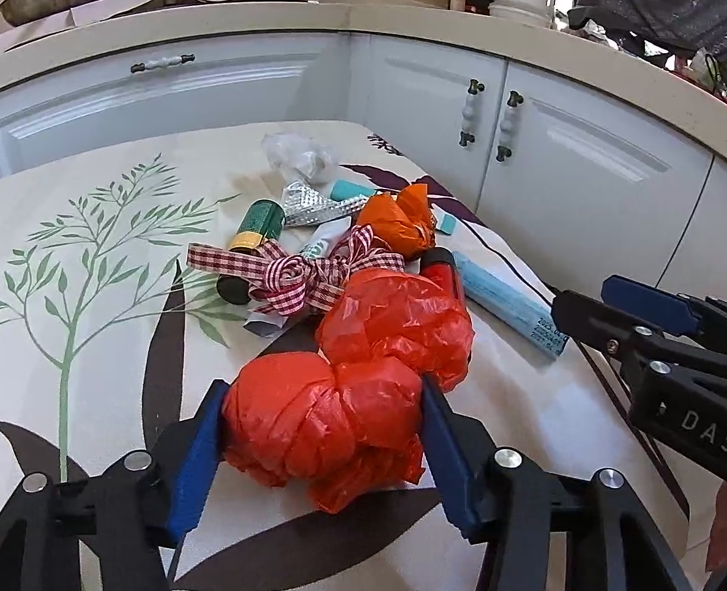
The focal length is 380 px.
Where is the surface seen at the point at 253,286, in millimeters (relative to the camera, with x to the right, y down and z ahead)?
(-48, -4, 157)

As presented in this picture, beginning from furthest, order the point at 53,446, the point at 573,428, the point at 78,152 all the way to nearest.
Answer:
1. the point at 78,152
2. the point at 573,428
3. the point at 53,446

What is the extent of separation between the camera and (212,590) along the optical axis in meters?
0.080

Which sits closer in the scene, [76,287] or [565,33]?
[76,287]

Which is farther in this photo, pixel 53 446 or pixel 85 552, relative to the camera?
pixel 53 446

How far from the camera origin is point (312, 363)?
0.349 feet

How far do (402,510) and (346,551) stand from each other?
0.078 ft

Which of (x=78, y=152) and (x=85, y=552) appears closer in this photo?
(x=85, y=552)

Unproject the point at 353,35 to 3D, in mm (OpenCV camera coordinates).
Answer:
(-6, -575, 690)

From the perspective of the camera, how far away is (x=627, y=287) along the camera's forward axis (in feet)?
0.522

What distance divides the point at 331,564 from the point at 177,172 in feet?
1.046

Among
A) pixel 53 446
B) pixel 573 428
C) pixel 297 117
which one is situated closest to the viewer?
pixel 53 446

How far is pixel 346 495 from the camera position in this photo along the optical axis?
0.331 ft

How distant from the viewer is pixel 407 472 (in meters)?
0.112

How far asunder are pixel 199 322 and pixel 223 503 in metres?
0.089

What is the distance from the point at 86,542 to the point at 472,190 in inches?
26.90

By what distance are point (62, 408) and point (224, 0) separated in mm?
737

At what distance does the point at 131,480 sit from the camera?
2.40 inches

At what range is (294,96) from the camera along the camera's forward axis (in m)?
0.714

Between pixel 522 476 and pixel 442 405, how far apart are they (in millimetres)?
32

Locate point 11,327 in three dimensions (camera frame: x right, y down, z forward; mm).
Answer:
(-192, 19, 138)

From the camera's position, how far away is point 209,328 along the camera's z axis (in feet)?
0.531

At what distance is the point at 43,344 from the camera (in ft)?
0.445
